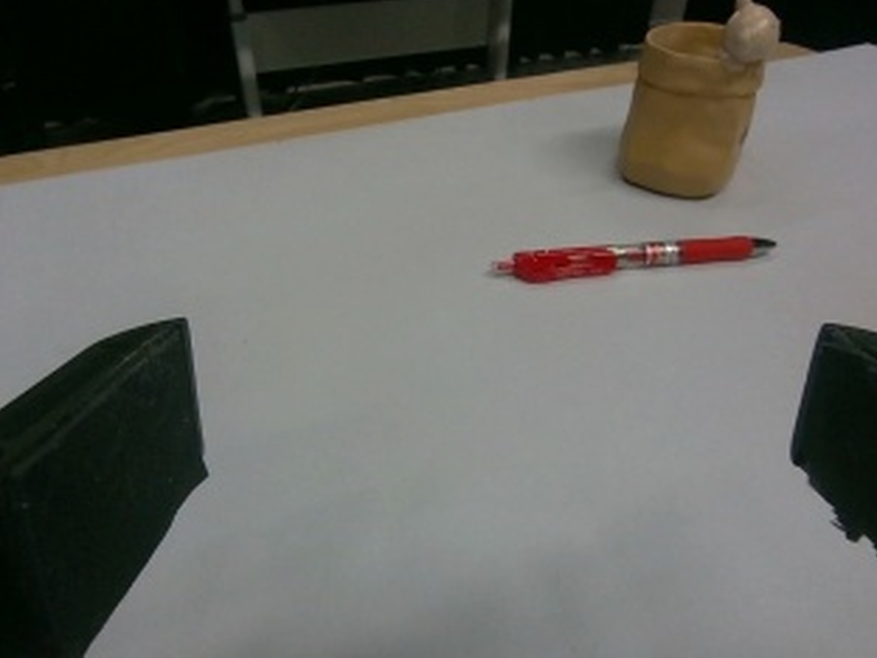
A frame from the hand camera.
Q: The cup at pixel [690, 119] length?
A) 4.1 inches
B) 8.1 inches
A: A) 4.1 inches
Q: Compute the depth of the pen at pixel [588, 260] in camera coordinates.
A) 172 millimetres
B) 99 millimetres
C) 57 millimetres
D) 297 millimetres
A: D) 297 millimetres
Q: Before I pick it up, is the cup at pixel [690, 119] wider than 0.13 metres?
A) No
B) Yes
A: A) No
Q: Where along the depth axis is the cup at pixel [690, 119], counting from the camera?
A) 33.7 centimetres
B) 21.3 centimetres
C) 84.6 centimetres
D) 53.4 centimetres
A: A) 33.7 centimetres
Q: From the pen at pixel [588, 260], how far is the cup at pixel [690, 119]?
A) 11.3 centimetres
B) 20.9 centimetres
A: A) 11.3 centimetres
